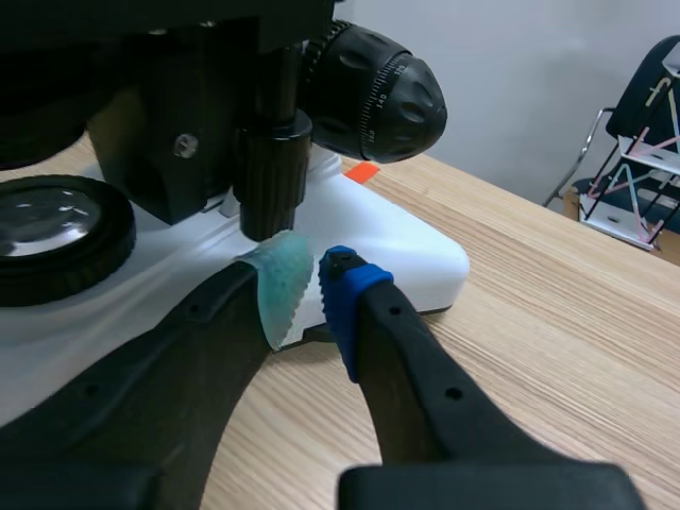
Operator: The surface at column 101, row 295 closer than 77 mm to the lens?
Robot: no
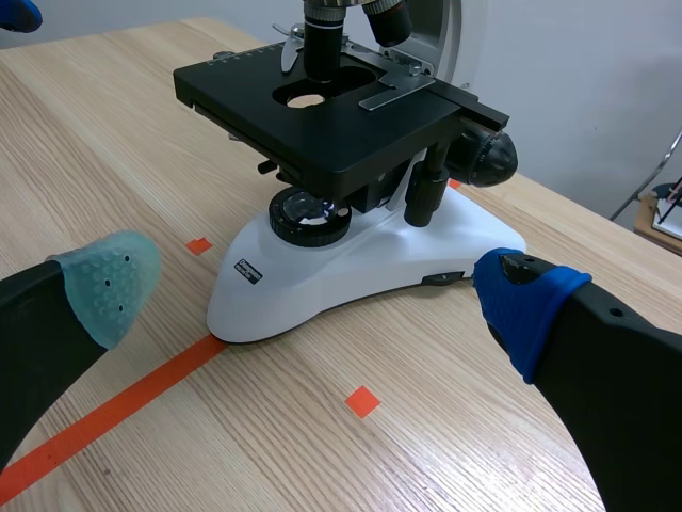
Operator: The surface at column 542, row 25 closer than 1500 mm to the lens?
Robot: yes
